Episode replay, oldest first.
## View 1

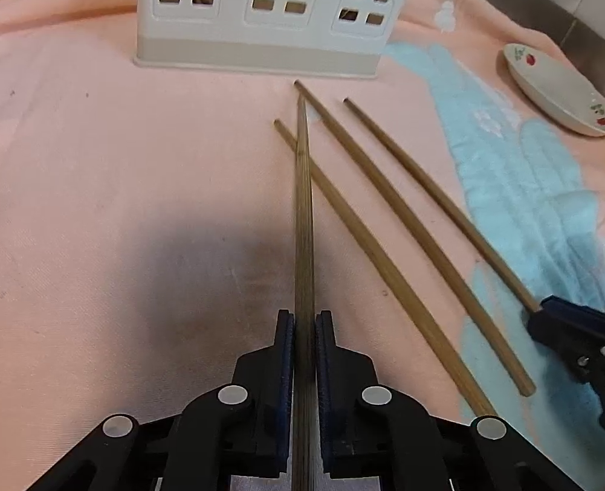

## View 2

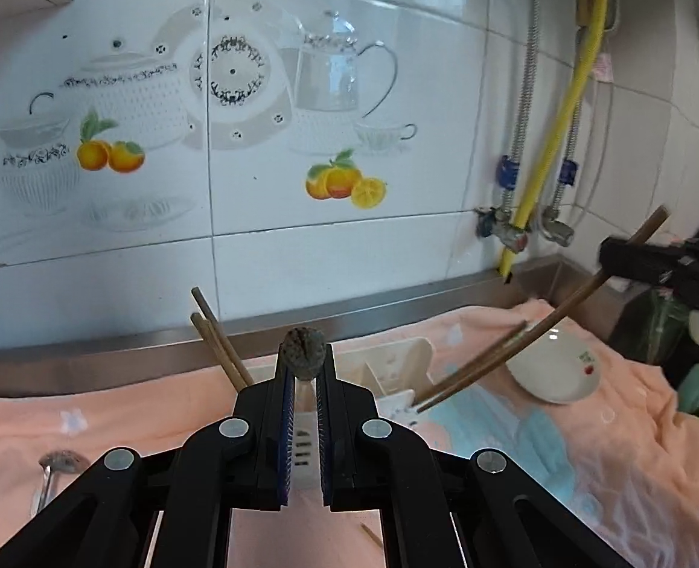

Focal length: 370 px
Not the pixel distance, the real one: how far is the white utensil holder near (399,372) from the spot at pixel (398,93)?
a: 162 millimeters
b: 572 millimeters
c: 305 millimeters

c

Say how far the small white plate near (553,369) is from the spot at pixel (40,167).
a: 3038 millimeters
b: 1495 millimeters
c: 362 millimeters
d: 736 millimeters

d

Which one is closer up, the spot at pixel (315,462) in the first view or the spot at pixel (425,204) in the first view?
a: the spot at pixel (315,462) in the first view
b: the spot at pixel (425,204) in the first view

a

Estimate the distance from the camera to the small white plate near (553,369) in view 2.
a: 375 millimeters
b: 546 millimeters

b

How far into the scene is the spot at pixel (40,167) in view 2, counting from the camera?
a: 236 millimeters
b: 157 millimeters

a

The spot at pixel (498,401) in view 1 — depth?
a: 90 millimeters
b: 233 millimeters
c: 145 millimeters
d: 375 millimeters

c

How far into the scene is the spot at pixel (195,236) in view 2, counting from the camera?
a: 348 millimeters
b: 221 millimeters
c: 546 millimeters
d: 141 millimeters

a

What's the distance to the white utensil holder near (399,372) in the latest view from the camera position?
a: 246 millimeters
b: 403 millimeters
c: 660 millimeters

b

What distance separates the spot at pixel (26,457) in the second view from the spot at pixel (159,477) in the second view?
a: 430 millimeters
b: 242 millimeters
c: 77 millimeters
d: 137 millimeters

a

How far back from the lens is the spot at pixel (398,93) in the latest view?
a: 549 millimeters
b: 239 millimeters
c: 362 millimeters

c

